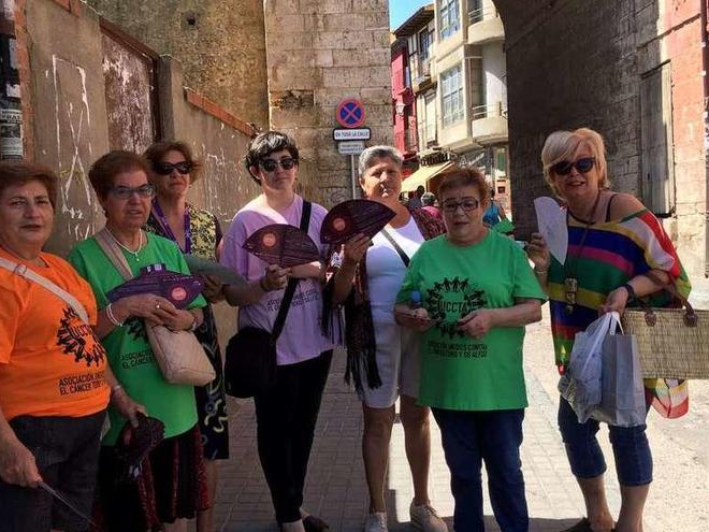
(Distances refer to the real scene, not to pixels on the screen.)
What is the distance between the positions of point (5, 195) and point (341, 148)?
10.5m

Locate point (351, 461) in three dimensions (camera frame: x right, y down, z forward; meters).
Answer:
(-0.02, 1.22, 4.84)

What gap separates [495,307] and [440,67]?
117 ft

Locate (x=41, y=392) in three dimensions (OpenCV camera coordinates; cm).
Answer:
(-94, 38, 232)

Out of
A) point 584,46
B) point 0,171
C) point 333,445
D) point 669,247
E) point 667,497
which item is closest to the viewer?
point 0,171

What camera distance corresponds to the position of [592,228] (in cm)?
326

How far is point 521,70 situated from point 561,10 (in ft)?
13.1

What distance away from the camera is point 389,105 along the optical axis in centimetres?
1268

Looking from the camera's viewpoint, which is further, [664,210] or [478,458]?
[664,210]

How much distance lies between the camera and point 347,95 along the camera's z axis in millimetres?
12773

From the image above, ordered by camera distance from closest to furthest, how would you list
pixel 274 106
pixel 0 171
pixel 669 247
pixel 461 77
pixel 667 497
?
pixel 0 171 → pixel 669 247 → pixel 667 497 → pixel 274 106 → pixel 461 77

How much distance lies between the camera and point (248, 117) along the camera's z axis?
13.5m

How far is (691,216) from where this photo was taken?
563 inches

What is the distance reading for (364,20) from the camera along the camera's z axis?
1257 cm

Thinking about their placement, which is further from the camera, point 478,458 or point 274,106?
point 274,106

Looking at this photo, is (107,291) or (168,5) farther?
(168,5)

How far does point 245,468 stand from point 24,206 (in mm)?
2835

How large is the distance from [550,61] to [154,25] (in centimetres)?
1115

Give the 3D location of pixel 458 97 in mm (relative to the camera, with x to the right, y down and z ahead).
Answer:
(4806, -7823, 36063)

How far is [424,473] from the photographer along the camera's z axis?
12.6 feet

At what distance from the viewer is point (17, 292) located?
226 cm

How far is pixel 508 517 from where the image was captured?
321 cm

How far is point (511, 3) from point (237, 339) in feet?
70.2
